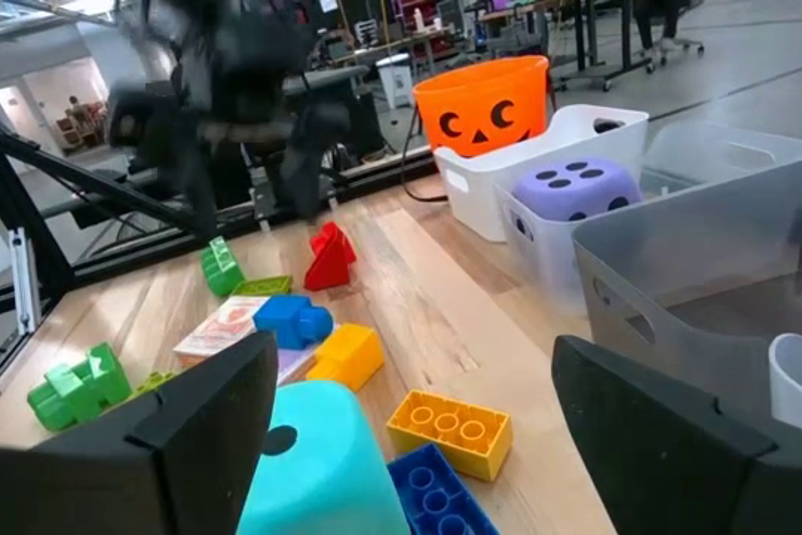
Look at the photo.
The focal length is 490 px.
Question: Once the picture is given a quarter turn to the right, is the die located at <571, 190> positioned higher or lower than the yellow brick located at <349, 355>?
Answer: lower

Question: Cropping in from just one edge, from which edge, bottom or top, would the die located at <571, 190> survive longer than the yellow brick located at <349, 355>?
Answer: bottom

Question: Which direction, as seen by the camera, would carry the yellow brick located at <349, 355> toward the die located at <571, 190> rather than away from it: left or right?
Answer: right

